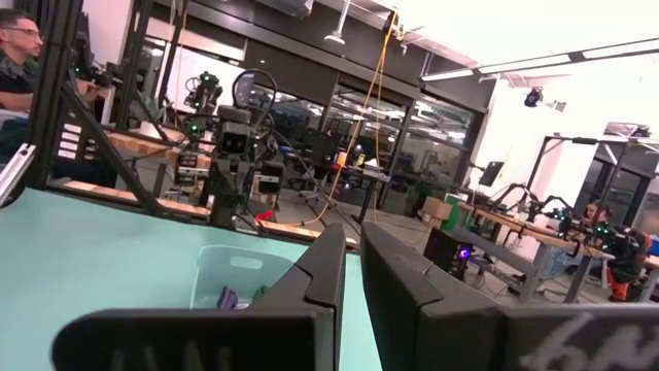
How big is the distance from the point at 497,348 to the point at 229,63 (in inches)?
163.76

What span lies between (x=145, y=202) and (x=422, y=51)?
15.223 ft

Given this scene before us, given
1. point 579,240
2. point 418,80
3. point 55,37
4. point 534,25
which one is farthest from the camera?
point 418,80

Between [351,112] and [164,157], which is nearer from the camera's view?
[164,157]

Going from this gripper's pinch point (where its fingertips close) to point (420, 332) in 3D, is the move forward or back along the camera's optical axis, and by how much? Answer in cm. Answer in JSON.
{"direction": "back", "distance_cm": 4.9}

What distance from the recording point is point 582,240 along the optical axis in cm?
277.2

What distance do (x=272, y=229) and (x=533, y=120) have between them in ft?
15.25

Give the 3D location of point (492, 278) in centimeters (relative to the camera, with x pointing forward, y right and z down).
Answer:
(339.3, 168.4, 98.4)

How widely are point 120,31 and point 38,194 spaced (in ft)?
10.87

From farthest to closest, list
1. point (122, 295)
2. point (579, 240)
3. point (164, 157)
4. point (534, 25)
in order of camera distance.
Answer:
point (534, 25)
point (579, 240)
point (164, 157)
point (122, 295)

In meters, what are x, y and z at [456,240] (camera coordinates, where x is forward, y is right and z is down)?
(3.118, 1.205, 0.545)

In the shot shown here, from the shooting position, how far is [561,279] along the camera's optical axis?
3.07 metres

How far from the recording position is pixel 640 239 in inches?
113.63

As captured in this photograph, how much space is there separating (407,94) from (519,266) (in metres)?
2.73

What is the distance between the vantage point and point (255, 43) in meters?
3.90

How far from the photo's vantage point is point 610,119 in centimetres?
362.9

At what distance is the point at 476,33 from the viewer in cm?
374.3

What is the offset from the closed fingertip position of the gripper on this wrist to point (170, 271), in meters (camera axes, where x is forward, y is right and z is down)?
(0.392, -0.247, 0.116)

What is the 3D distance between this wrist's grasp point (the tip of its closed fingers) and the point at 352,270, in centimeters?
62.3

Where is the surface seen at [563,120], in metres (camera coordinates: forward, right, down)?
(4.013, 2.860, -0.752)

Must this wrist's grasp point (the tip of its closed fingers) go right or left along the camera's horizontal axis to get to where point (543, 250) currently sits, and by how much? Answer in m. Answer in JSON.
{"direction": "right", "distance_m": 1.767}

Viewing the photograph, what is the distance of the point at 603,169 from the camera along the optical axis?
3.80 meters

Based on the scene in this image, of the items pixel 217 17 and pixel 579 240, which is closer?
pixel 579 240

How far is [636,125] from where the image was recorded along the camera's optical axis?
342.7 cm

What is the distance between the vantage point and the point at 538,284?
106.47 inches

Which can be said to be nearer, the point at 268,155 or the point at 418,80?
the point at 268,155

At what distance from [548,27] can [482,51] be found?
865 millimetres
